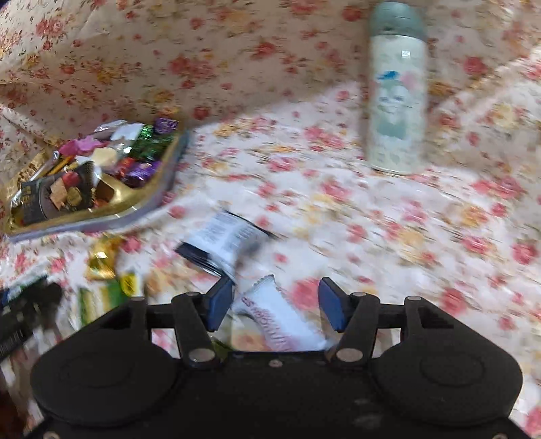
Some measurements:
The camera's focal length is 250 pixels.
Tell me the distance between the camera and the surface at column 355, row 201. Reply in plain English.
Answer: It's about 9 inches away.
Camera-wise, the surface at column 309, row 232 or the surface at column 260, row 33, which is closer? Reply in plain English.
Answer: The surface at column 309, row 232 is closer.
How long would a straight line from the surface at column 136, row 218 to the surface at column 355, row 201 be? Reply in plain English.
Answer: Estimated: 8 inches.
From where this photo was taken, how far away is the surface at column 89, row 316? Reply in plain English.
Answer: 5 inches, roughly.
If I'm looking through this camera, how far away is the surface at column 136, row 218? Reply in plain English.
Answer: Somewhere near 8 inches.
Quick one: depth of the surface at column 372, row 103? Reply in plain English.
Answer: 9 inches from the camera.
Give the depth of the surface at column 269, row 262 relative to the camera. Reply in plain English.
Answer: Close to 7 inches.
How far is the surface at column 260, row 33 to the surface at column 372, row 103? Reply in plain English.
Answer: Estimated: 6 inches.
